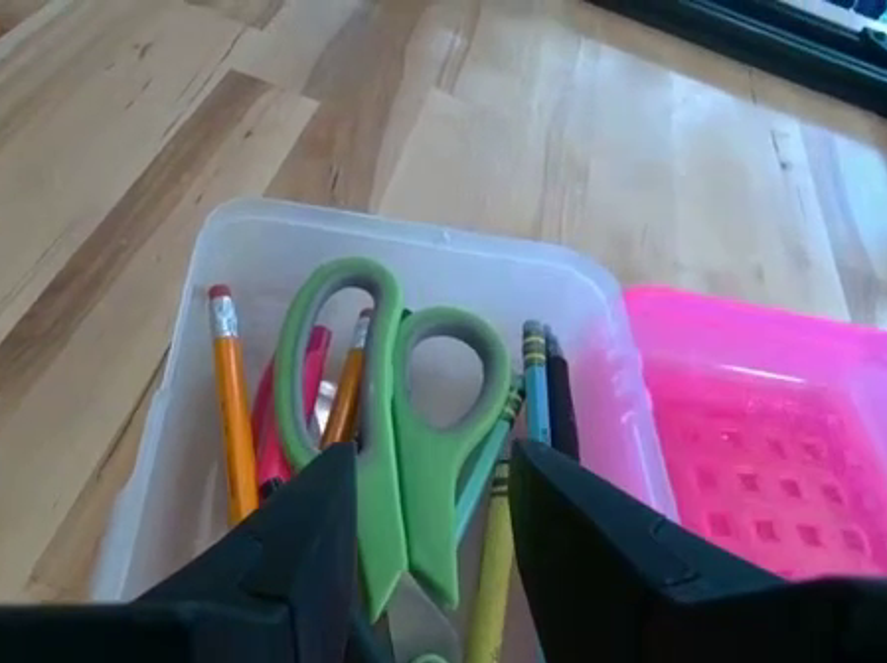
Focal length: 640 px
**Question:** Which way and how far, on each of its three axes, should the hand travel to reach the box at (170, 474) (m)? Use signs: + is right and down and forward.
**Answer:** -0.065, 0.036, 0.059

**Question:** What lateral correction lines the TCP up with the scissors at (398, 423) (m)? Positive means right.
**Answer:** -0.003

**Question:** Distance of the scissors at (398, 423) from the lens (m)?
**Answer:** 0.155

